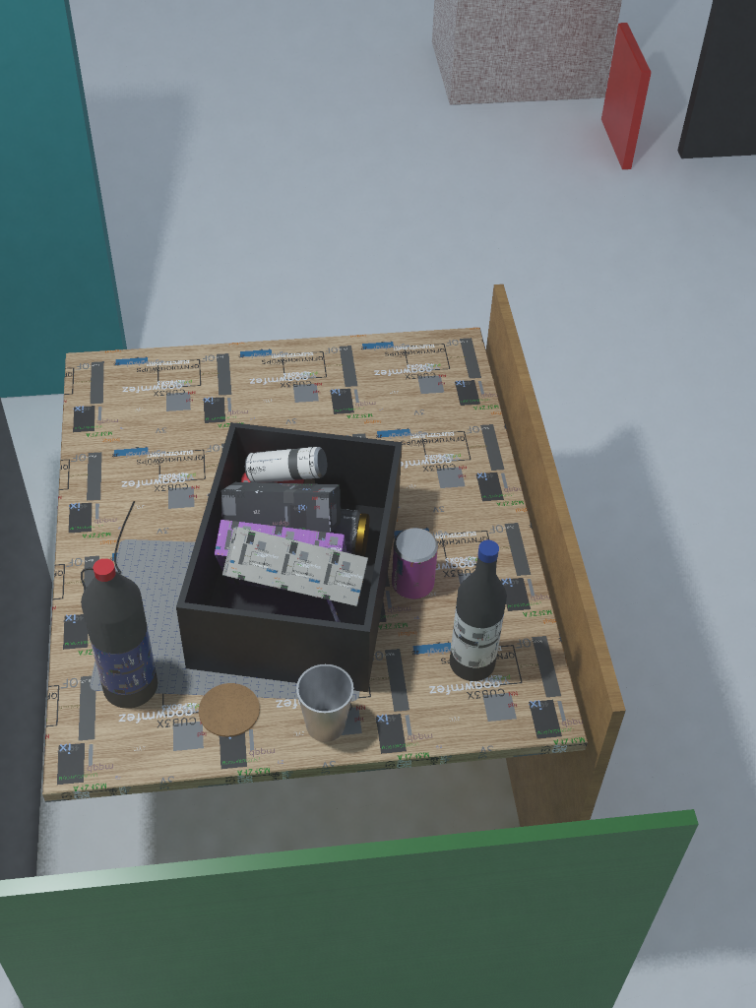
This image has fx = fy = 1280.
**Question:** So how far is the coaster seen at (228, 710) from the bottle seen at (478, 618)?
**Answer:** Roughly 0.43 m in a straight line.

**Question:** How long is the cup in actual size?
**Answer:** around 0.12 m

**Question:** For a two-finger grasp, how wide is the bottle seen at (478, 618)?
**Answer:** Close to 0.07 m.

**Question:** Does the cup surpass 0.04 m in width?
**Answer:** Yes.

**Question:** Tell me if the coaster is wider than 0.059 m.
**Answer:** Yes.

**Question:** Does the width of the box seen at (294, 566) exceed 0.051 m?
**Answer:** Yes.

